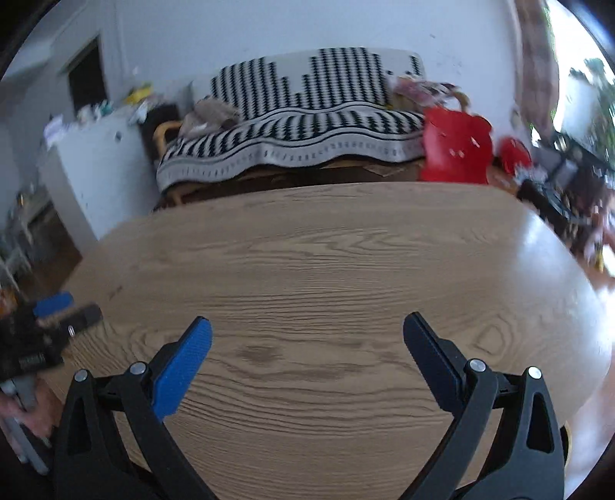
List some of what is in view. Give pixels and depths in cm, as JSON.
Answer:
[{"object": "red chair", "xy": [456, 148], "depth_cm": 79.5}]

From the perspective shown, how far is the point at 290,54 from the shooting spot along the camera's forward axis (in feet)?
3.666

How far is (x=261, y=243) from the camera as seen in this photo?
37.4 centimetres

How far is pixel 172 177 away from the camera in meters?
1.041

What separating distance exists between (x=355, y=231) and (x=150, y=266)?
37.2 cm

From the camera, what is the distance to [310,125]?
94.9 centimetres

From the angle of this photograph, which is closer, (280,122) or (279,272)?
(279,272)

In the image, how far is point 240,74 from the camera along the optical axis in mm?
1181

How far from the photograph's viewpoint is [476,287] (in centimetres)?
24.8

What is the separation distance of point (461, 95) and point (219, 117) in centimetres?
137.3

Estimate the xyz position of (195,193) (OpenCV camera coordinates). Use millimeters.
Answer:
(-681, -356, 1277)

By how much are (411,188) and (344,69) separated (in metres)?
1.228

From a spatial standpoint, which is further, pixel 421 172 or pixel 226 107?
pixel 226 107

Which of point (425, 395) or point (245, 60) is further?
point (245, 60)

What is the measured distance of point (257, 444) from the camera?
0.156m

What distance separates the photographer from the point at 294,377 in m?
0.207

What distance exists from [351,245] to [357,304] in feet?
0.350

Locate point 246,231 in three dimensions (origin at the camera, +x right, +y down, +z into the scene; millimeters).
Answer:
(-109, -37, 405)
